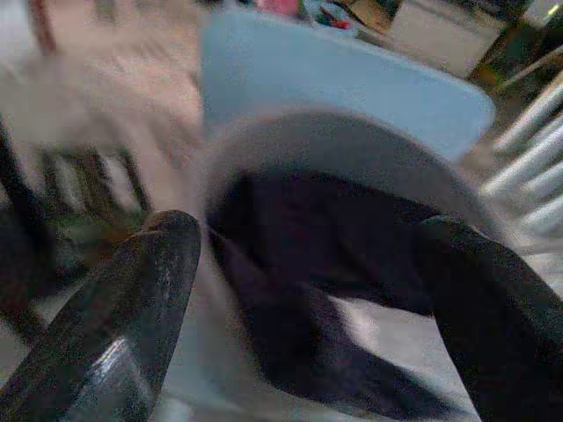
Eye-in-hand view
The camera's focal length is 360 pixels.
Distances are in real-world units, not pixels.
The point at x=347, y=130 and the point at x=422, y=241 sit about 34 centimetres from each other.
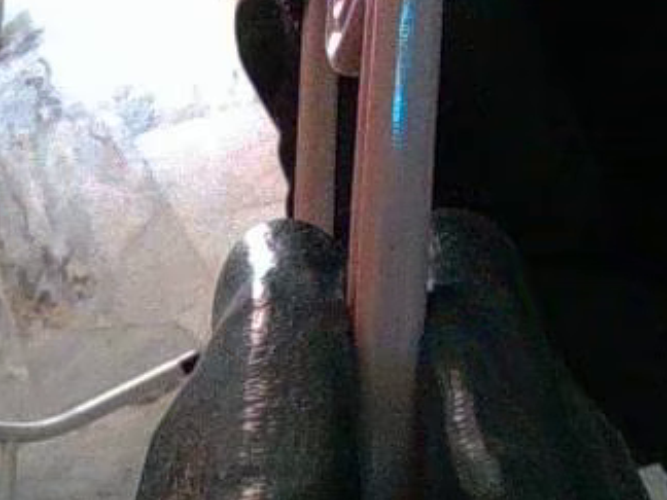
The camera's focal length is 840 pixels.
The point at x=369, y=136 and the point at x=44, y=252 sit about 132 centimetres from each other.
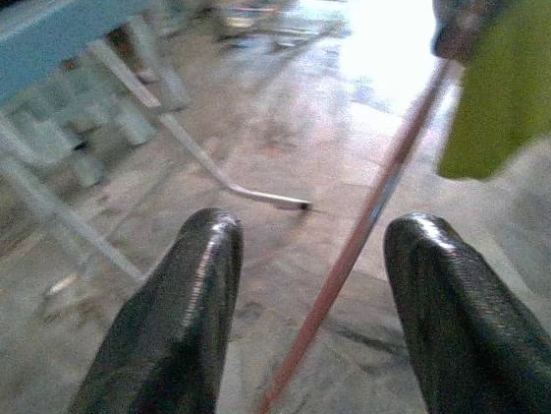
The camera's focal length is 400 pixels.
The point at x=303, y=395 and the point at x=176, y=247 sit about 80 centimetres from each other.
